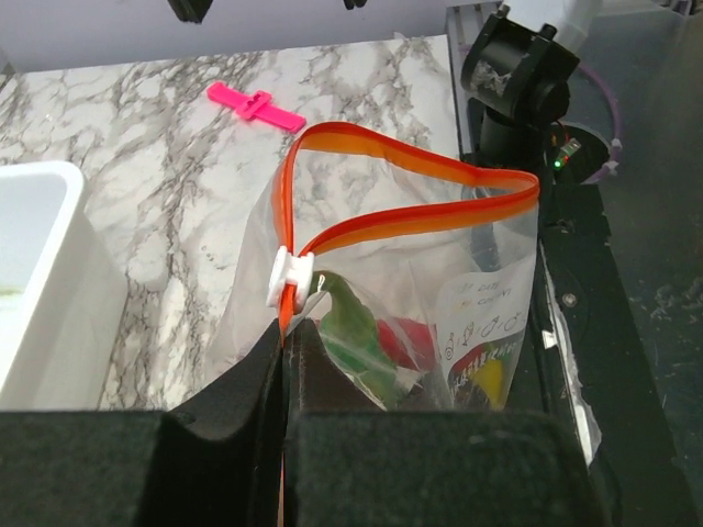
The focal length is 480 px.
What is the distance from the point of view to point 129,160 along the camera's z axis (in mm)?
593

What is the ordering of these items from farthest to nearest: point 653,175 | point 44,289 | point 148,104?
point 148,104 > point 653,175 > point 44,289

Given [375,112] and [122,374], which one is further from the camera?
[375,112]

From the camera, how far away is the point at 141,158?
593 mm

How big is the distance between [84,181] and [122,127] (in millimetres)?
318

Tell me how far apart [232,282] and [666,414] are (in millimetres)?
378

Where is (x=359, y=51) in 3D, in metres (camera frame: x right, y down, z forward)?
(0.010, -0.302, 0.680)

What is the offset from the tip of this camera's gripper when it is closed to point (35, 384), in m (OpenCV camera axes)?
(-0.197, 0.063, 0.158)

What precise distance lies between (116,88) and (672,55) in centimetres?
74.6

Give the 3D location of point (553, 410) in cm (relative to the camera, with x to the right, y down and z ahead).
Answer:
(15.4, 11.3, 37.5)

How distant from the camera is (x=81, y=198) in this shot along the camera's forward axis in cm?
35.3

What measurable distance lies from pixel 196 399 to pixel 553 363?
1.221 feet

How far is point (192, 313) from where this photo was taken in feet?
1.485

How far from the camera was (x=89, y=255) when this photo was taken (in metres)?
0.387

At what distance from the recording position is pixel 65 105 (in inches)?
26.82

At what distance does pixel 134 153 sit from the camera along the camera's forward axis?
0.600 m

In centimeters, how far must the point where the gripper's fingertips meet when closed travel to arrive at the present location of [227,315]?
31.4

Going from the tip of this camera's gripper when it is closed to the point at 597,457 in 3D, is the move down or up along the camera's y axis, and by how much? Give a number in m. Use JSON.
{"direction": "down", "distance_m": 0.119}

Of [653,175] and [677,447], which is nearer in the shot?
[677,447]

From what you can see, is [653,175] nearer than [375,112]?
Yes

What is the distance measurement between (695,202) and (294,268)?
493 millimetres

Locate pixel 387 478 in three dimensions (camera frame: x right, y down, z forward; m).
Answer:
(0.002, 0.014, 0.031)

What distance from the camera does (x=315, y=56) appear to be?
68.5cm

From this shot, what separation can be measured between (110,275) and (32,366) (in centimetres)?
14.4

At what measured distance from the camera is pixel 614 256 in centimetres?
44.8

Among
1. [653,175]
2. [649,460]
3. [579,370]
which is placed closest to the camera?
[649,460]

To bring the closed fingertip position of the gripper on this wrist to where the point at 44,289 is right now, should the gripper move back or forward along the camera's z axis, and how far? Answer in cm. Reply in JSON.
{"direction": "forward", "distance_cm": 15.7}
